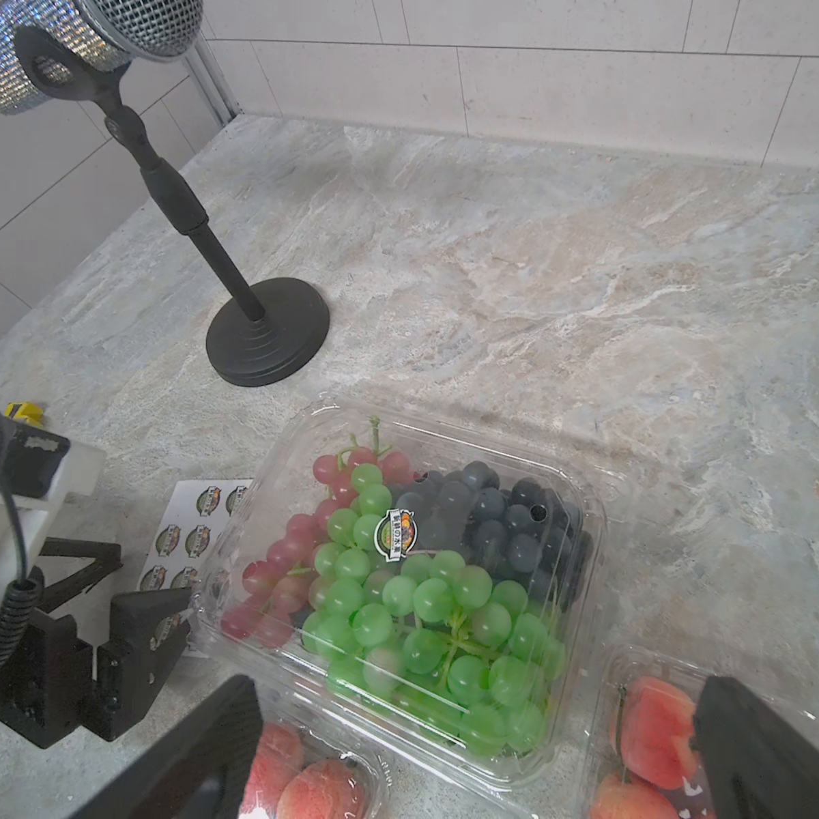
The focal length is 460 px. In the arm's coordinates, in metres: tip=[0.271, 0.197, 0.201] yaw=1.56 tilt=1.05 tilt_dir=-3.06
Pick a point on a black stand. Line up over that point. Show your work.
Black stand: pixel (266, 334)
Going straight down, the gripper lands at: (524, 729)
Error right in the image ≈ -0.222 m
Error up in the image ≈ 0.286 m
Image right, in the arm's axes = (cos(yaw), sin(yaw)) = (cos(1.56), sin(1.56)) = (0.011, 1.000)
Image up, in the arm's axes = (-sin(yaw), cos(yaw)) = (-1.000, 0.011)
Move = error right · image right + error up · image up = -0.222 · (0.011, 1.000) + 0.286 · (-1.000, 0.011) = (-0.288, -0.219) m
Target = tip + move = (0.271, 0.197) + (-0.288, -0.219) = (-0.017, -0.022) m
Length of the move = √((-0.288)² + (-0.219)²) = 0.362 m
Lined up to begin with (within 0.02 m)? 0.362 ≥ 0.02, so no
